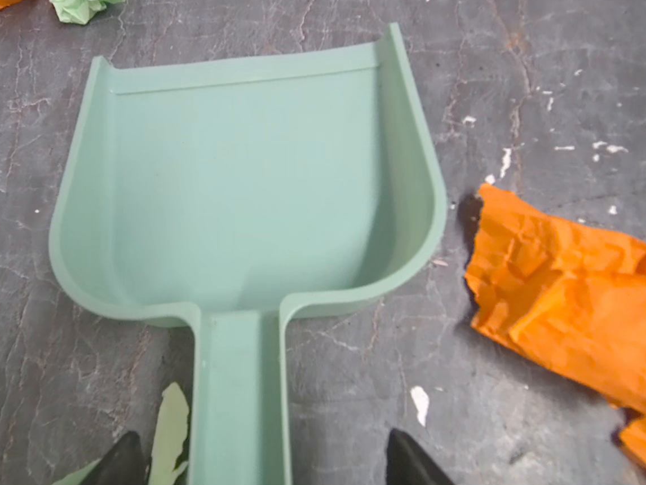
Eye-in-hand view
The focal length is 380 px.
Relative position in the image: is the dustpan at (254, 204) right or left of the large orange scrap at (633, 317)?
left
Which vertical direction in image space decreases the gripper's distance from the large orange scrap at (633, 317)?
up
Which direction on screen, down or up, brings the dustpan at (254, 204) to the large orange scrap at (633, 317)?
down
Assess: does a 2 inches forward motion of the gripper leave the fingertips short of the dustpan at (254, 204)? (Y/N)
Y
